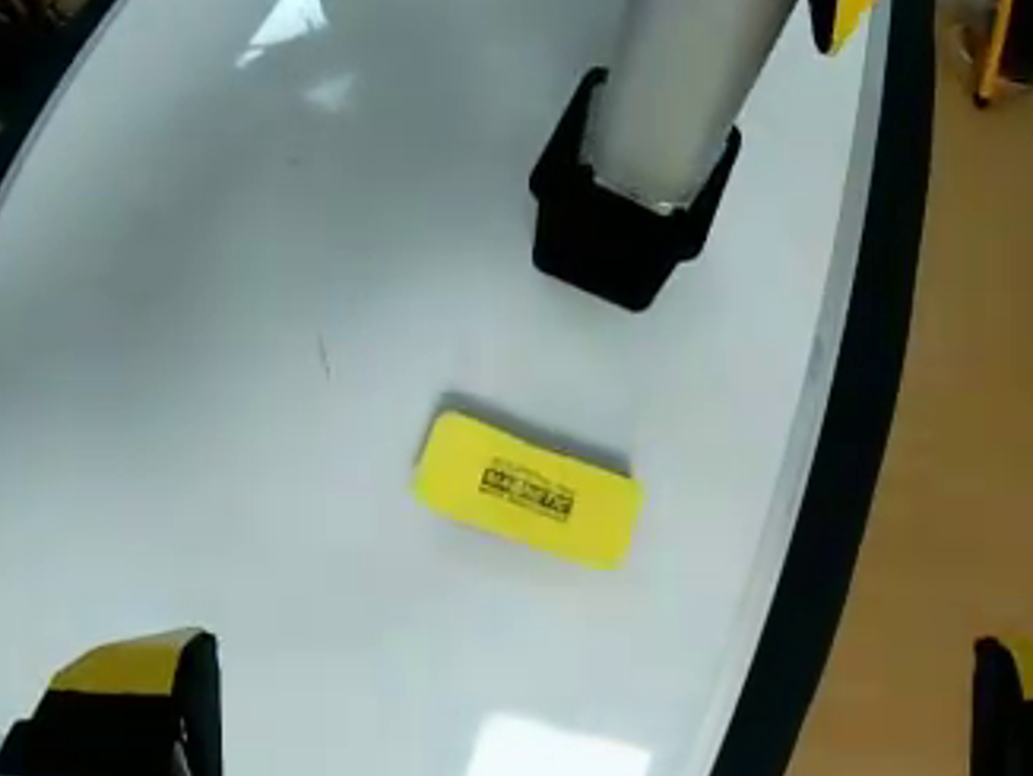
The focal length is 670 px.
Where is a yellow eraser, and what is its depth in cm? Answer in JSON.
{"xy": [556, 502], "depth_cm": 31.8}
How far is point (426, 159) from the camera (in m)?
0.38
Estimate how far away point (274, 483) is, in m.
0.33
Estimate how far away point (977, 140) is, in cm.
142.9
